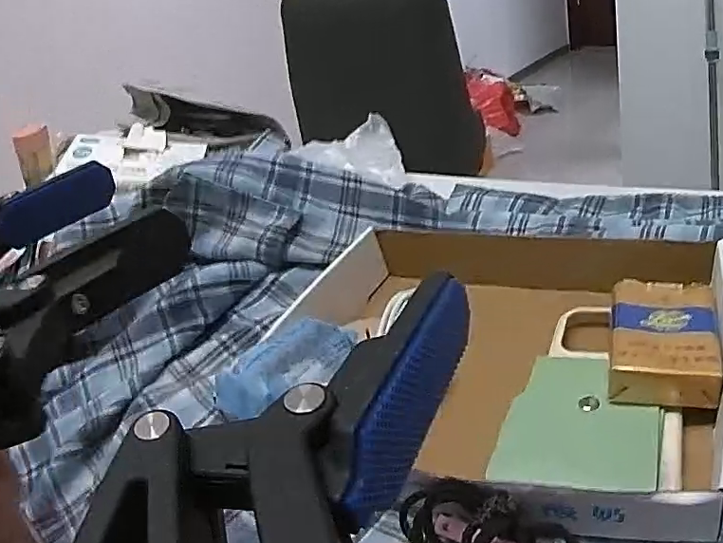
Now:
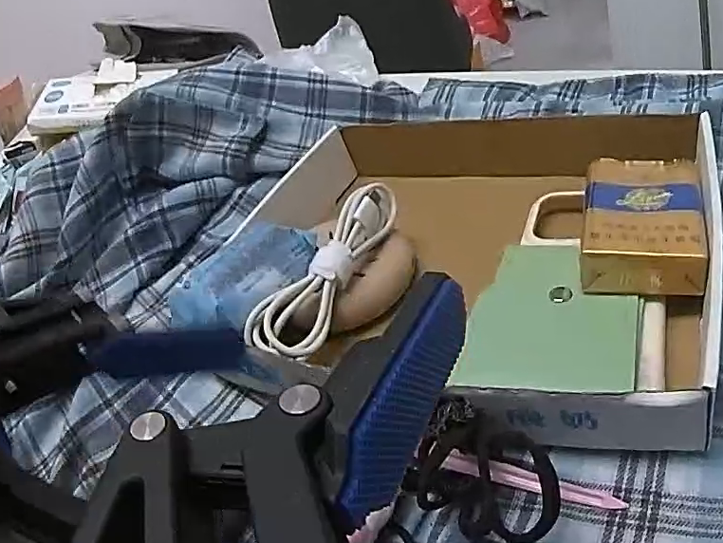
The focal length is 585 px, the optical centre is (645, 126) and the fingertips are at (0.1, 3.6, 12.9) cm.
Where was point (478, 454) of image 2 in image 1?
[518, 541]
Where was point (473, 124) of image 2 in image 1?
[503, 238]
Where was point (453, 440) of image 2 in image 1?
[495, 529]
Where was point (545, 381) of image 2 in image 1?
[577, 479]
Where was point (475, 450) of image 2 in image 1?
[515, 538]
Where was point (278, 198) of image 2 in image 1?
[318, 294]
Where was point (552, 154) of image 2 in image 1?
[578, 271]
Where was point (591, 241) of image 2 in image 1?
[618, 358]
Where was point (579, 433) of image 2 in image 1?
[607, 525]
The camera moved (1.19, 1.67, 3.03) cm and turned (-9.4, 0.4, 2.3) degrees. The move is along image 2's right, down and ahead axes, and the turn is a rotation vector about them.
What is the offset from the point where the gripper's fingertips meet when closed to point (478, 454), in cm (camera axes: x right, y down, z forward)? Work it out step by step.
Match in image 1: (518, 541)
Lens distortion: large, but it has little effect on this depth
Corrected for the turn = (518, 541) rotated by (9.4, -0.4, -2.3) degrees = (539, 415)
Parallax in x = 539 − 478 = 61 px
Pixels from centre = 539 − 645 = -106 px
Depth = (focal length × move right − pixels from centre × move ahead) / parallax = (585 × 1.19 − (-106) × 3.03) / 61 = (696.15 − (-321.18)) / 61 = 1017.33 / 61 = 16.7 cm
Right of the camera ≈ -5.6 cm
Down from the camera ≈ 10.9 cm
From the fingertips = (right, down, depth) − fingertips = (-5.6, 10.9, 16.7) − (0.1, 3.6, 12.9) = (-5.7, 7.3, 3.8) cm
Between the fingers? no
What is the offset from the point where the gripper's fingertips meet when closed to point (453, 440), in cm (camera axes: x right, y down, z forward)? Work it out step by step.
Match in image 1: (495, 529)
Lens distortion: large, but it has little effect on this depth
Corrected for the turn = (495, 529) rotated by (9.4, -0.4, -2.3) degrees = (518, 406)
Parallax in x = 518 − 453 = 65 px
Pixels from centre = 518 − 645 = -127 px
Depth = (focal length × move right − pixels from centre × move ahead) / parallax = (585 × 1.19 − (-127) × 3.03) / 65 = (696.15 − (-384.81)) / 65 = 1080.96 / 65 = 16.6 cm
Right of the camera ≈ -6.4 cm
Down from the camera ≈ 10.4 cm
From the fingertips = (right, down, depth) − fingertips = (-6.4, 10.4, 16.6) − (0.1, 3.6, 12.9) = (-6.5, 6.8, 3.7) cm
Between the fingers? no
